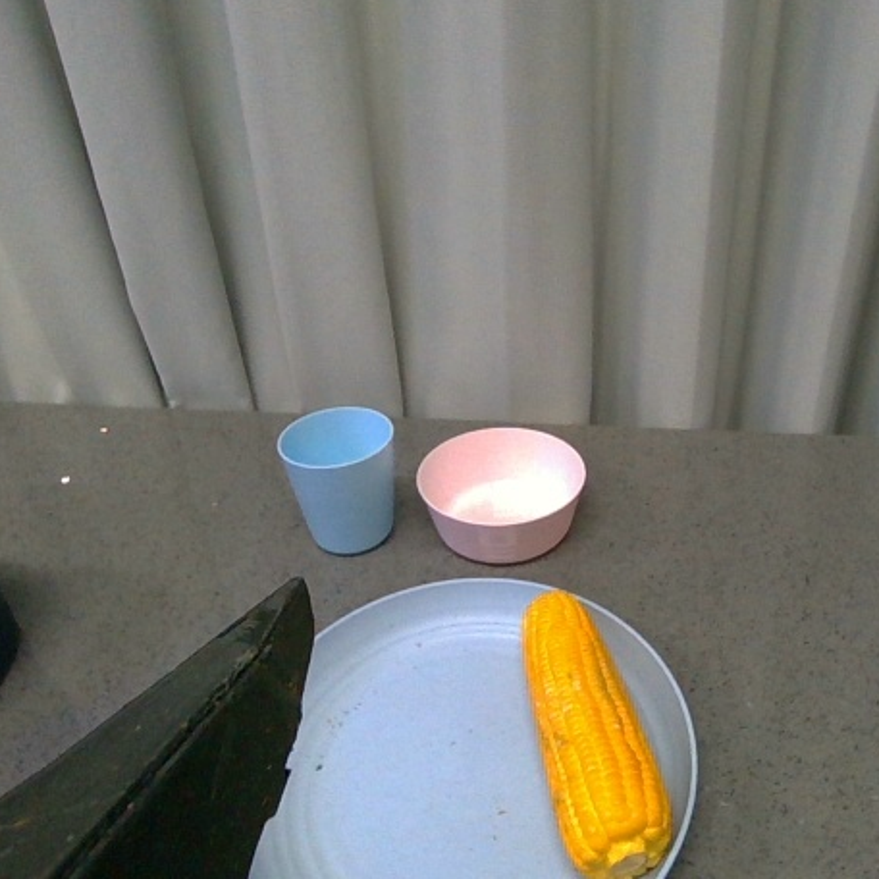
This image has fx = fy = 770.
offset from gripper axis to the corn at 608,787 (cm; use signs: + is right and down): (2, 23)
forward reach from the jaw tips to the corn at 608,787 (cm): 13
